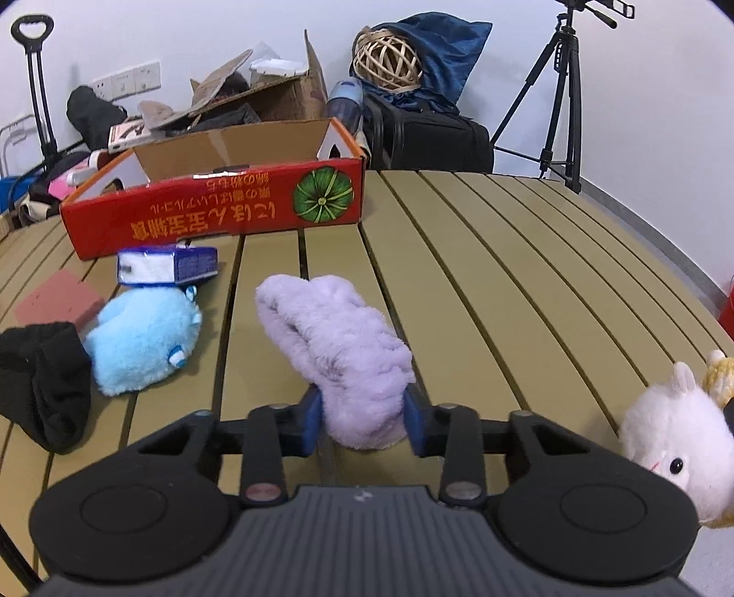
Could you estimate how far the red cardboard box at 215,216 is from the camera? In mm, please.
~299 millimeters
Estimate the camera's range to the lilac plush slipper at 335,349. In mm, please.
~127 millimeters
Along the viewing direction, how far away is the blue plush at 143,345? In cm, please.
~16.7 centimeters
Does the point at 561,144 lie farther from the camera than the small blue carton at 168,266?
yes
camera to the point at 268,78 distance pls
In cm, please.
~54.0 centimeters
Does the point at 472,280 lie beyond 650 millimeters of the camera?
no
